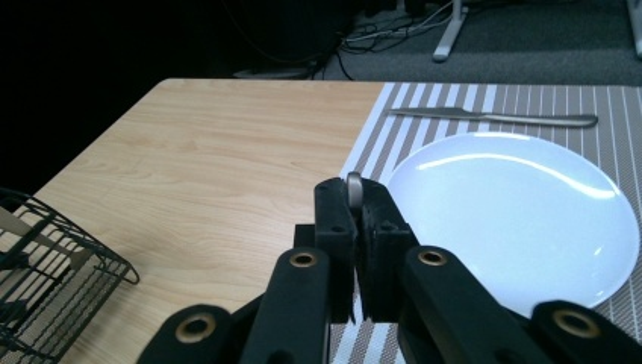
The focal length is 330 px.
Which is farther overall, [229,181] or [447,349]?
[229,181]

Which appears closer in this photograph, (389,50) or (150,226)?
(150,226)

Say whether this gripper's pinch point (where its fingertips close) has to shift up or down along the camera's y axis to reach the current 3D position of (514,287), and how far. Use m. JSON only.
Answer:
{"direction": "down", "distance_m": 0.078}

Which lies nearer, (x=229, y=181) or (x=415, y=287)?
(x=415, y=287)

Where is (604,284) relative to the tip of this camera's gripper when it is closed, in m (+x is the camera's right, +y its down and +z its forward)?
(0.198, 0.068, 0.125)

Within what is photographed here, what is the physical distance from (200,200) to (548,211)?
38.3 centimetres

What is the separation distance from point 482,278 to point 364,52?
1.766 m

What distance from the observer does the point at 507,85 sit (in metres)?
0.420

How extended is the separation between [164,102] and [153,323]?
445 mm

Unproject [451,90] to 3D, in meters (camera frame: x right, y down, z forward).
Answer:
(0.177, -0.123, 0.442)

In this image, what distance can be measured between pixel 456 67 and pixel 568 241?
1.468 metres

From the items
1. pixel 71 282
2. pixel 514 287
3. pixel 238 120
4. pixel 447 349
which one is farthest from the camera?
pixel 238 120

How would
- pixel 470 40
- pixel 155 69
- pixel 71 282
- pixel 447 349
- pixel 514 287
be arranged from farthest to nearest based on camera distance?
pixel 470 40 → pixel 155 69 → pixel 71 282 → pixel 514 287 → pixel 447 349

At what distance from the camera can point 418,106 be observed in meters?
0.437

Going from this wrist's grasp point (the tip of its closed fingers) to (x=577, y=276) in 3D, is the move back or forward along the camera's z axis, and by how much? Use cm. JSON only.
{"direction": "forward", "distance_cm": 14.0}

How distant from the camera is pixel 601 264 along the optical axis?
0.251m

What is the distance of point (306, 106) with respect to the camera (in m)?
0.501

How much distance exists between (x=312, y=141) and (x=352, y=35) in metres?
1.758

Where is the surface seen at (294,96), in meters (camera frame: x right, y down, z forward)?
(-0.042, -0.137, 0.527)

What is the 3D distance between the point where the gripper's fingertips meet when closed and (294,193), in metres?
0.282

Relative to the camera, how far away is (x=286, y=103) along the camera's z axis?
0.520m

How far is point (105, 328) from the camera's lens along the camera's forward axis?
33.5 cm

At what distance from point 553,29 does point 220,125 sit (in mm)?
1762

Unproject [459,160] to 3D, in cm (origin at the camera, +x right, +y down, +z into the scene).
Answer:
(14.9, -2.3, 35.1)

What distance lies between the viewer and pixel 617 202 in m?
0.273

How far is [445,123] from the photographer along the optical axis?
0.404 m

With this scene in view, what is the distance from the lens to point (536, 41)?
1.529m
